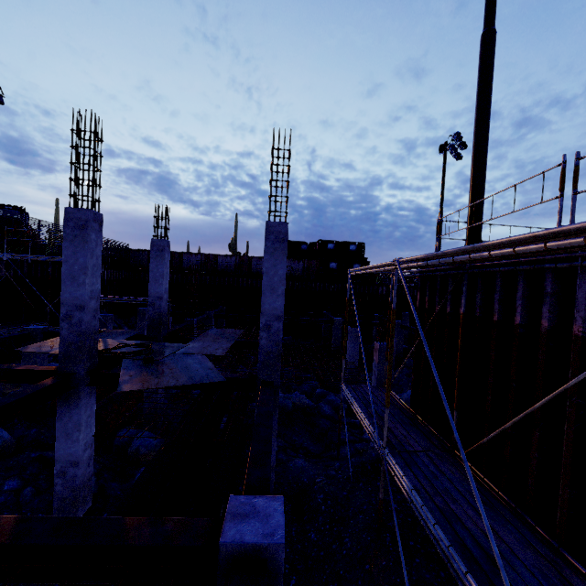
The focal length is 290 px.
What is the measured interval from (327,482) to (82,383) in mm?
6993

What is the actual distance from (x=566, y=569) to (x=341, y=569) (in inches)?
157

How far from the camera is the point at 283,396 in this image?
13.6m

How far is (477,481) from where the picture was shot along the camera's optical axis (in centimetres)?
527

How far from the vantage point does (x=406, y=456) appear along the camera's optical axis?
19.5ft

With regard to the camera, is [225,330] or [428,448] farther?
[225,330]

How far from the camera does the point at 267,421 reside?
539cm

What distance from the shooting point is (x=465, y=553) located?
3797mm

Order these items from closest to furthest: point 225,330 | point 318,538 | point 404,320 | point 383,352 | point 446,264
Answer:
point 446,264
point 318,538
point 383,352
point 225,330
point 404,320

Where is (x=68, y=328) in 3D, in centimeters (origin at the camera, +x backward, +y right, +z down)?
(-739, -567, 89)

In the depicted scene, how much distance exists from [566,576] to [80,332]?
980 cm

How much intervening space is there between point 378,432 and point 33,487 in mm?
10257

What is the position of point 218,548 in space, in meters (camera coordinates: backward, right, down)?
(-2.96, -0.75, 2.58)

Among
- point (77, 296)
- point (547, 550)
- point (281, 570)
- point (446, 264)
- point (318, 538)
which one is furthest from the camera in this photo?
point (77, 296)

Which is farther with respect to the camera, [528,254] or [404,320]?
[404,320]

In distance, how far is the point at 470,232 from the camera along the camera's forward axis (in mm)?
7395

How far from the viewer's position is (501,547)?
12.8 ft

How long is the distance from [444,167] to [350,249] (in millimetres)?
15460

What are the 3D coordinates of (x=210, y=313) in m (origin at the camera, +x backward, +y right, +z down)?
(-22.39, -6.33, 1.57)

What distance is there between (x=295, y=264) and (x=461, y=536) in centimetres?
3148

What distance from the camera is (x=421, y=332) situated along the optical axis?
4742 millimetres

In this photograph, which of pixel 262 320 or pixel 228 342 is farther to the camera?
pixel 228 342

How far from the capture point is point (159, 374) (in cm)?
757
